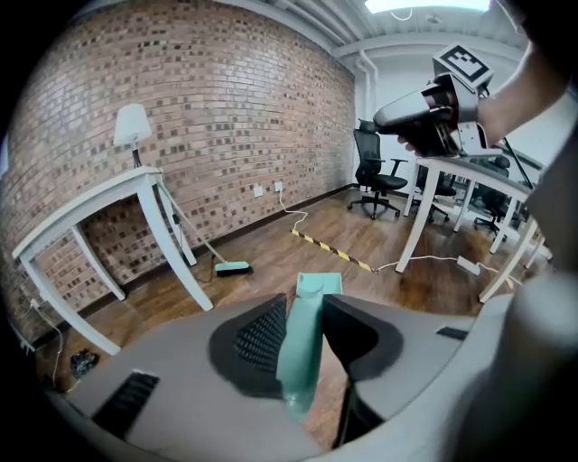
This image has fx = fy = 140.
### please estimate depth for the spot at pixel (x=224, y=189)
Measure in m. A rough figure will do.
1.02

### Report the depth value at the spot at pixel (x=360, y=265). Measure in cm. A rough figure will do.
87

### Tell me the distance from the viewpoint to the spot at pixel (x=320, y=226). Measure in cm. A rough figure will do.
134

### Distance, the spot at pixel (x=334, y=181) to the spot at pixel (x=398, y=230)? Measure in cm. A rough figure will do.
128

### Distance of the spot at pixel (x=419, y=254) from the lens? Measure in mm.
874

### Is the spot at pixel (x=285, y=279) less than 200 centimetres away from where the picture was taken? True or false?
True

